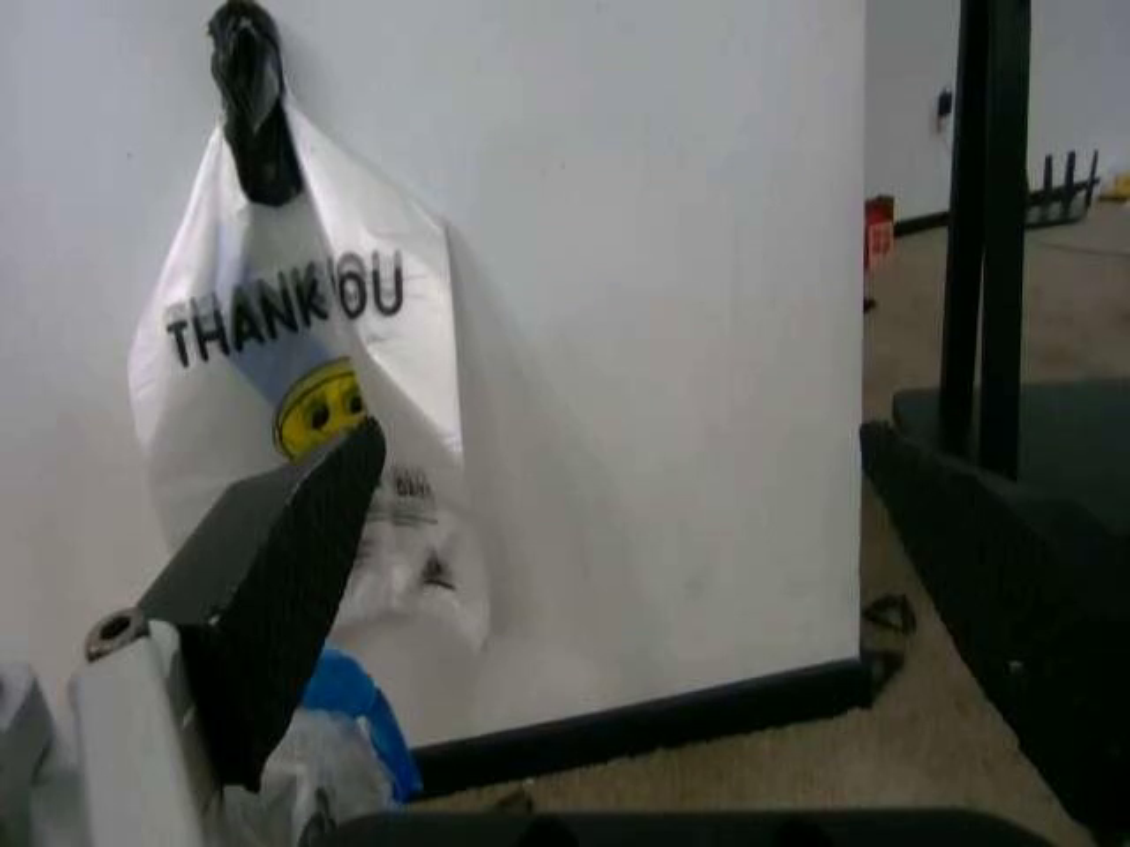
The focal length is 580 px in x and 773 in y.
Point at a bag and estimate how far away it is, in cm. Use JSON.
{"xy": [295, 318], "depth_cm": 50.3}
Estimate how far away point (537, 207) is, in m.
0.505
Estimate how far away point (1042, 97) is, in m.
2.303
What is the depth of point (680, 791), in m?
0.602
